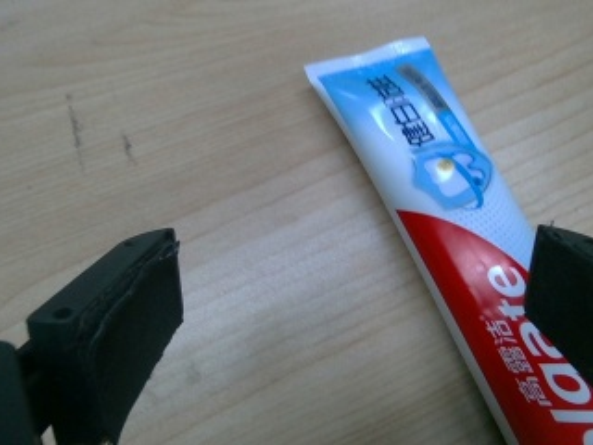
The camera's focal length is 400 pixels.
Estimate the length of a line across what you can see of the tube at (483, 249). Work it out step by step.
True size ≈ 4.0 cm
Opposite edges: (425, 281), (528, 225)
Size in the image = √((528 − 425)² + (281 − 225)²) = 117 px
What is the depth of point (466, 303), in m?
0.128
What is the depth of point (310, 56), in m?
0.189
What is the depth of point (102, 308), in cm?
6.4
